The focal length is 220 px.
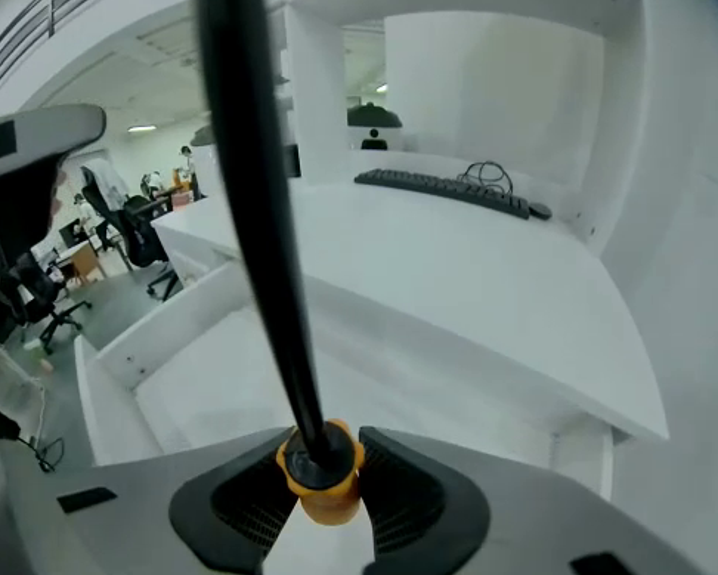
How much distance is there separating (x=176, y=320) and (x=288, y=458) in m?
0.304

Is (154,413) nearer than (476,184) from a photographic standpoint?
Yes

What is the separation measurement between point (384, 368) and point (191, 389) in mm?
249

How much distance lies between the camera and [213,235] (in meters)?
0.346

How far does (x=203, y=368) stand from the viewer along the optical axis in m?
0.243

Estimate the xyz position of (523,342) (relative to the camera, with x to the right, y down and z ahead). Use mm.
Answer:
(138, 41, 161)

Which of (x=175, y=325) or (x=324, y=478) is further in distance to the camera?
(x=175, y=325)

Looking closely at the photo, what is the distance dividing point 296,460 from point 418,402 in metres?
0.200

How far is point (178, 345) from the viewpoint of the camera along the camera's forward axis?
26.0 cm

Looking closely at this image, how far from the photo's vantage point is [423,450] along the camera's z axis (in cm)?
6.9

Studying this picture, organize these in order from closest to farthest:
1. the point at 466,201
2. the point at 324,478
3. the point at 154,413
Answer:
the point at 324,478 → the point at 154,413 → the point at 466,201

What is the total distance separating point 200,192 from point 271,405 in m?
1.367

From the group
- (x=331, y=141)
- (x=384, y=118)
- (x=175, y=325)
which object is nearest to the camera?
(x=175, y=325)

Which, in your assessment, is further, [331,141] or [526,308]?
[331,141]

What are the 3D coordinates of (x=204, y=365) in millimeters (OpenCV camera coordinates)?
(-209, 102, 248)

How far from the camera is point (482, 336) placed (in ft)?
0.570

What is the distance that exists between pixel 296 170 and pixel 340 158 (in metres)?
0.144

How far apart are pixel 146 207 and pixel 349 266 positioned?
5.064 ft

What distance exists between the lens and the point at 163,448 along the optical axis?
14.9cm

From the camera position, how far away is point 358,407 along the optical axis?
0.224 metres

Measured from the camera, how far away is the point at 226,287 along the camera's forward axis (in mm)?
324

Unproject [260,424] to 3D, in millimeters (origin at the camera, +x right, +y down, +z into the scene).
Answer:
(-104, 145, 195)

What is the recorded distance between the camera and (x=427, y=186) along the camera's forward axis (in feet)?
1.636
